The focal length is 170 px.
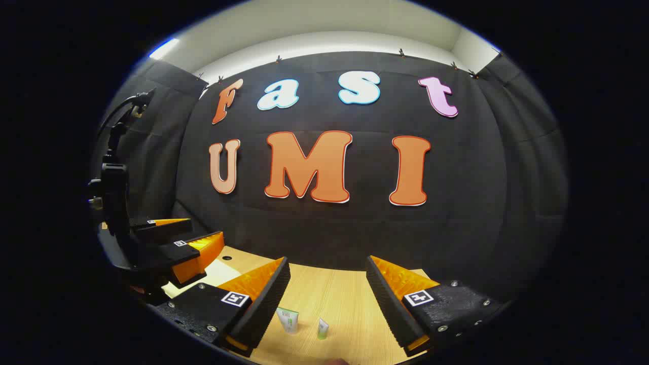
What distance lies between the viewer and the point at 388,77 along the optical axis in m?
0.538

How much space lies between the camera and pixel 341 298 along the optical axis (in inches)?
18.27

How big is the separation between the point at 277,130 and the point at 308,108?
6.90 inches

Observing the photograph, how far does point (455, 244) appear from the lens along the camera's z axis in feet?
1.782

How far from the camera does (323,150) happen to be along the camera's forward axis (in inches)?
24.68

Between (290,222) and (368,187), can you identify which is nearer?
(368,187)

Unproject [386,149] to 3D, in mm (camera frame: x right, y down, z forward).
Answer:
(230, -169, 583)

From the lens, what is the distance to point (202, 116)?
2.565 ft

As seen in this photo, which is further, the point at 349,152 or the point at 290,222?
the point at 290,222

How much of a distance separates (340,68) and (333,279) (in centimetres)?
110.5

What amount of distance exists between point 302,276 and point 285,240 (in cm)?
21.0

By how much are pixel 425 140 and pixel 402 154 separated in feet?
0.423

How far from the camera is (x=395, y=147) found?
22.65 inches

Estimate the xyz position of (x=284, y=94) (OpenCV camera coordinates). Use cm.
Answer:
(-20.3, -52.0, 65.6)

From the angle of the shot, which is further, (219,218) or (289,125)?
(219,218)

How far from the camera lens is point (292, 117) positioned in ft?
2.138

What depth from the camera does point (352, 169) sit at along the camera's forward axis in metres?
0.614
